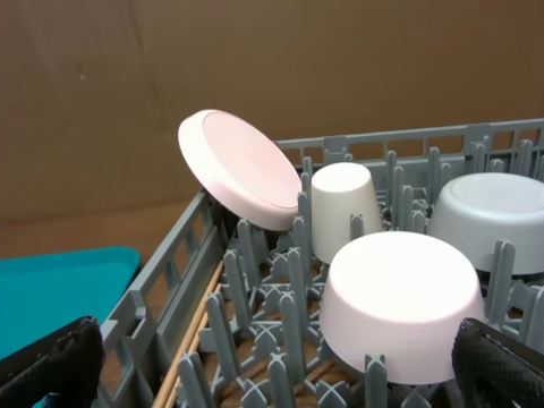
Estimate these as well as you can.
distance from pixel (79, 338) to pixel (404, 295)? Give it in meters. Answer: 0.193 m
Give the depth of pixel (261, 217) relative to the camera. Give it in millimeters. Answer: 387 mm or so.
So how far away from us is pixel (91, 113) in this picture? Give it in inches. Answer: Close to 22.8 in.
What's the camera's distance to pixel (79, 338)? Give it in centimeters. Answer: I'd estimate 8.6 cm.
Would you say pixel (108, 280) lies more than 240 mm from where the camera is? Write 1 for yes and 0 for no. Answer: 1
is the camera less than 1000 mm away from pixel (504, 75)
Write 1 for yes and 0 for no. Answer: 1
